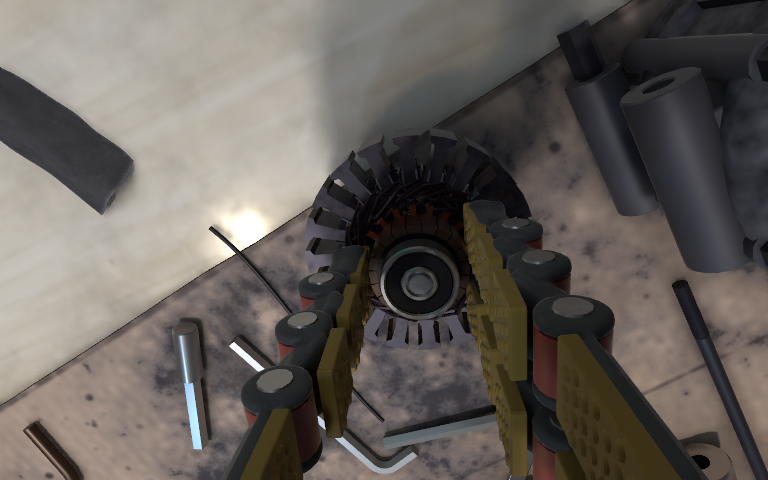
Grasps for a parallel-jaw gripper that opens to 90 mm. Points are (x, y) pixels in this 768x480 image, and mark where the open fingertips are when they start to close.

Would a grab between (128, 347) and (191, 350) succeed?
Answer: No

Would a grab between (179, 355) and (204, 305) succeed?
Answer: No

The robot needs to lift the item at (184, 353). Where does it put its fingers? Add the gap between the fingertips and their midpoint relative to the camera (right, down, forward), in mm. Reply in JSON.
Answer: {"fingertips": [[167, 384], [228, 385]], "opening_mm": 34, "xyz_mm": [-100, 78, 281]}

